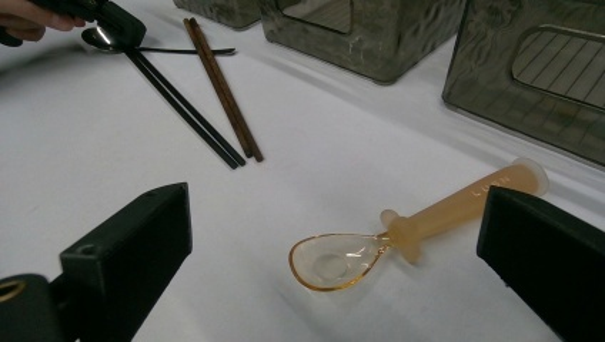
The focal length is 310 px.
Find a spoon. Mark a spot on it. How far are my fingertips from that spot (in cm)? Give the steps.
Where the fingertips would meet: at (326, 189), depth ≈ 11.2 cm
Spoon: at (333, 260), depth ≈ 14.6 cm
Forward = object depth − fingertip depth = 14.6 − 11.2 = 3.4 cm
Right of the fingertips ≈ 0.6 cm
Down from the fingertips ≈ 3.6 cm
Total distance = √(forward² + right² + down²) = √(3.4² + 0.6² + 3.6²) = 5.0 cm
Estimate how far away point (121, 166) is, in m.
0.213
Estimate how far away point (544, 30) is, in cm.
14.5
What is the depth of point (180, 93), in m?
0.264
